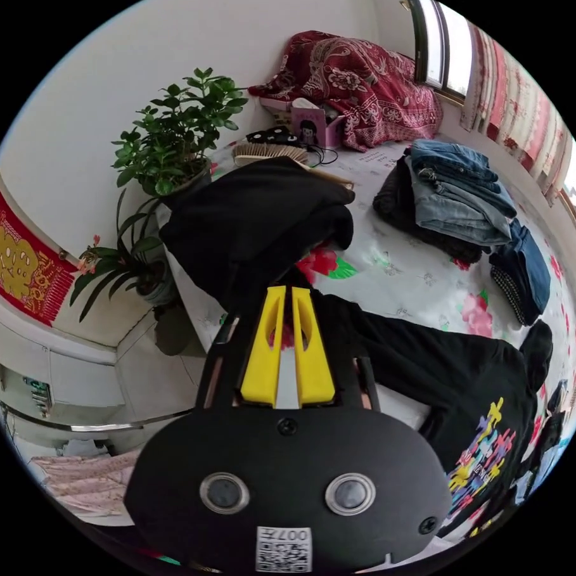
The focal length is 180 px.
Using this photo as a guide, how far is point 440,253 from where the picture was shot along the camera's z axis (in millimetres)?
584

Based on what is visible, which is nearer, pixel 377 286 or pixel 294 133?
pixel 377 286

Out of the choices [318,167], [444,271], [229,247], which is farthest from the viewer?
[318,167]

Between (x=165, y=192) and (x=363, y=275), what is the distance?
796mm

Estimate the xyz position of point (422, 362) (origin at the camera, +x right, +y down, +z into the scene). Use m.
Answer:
(0.438, 0.243, 0.447)

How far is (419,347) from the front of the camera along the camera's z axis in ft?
1.541

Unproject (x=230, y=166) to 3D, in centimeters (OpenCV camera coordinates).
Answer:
(-35.3, -74.3, 91.5)

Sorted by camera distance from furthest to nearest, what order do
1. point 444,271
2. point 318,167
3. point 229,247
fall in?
point 318,167
point 444,271
point 229,247

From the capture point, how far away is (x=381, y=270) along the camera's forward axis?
23.48 inches

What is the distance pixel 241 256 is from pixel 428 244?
746 mm

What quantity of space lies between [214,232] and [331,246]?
1.426 feet

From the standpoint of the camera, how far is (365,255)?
0.626 m

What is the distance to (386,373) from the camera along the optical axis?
465 millimetres

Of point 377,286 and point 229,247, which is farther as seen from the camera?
point 377,286

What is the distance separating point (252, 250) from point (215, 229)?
0.370 feet

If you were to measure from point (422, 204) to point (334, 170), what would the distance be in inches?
22.29

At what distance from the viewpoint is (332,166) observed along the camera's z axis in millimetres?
868

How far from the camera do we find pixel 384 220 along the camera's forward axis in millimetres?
667

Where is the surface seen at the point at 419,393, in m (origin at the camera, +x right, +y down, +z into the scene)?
(0.417, 0.336, 0.410)

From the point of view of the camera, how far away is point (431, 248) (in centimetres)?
59.9

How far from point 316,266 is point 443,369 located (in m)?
0.589

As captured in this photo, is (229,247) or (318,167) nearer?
(229,247)

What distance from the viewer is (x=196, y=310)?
65.9cm
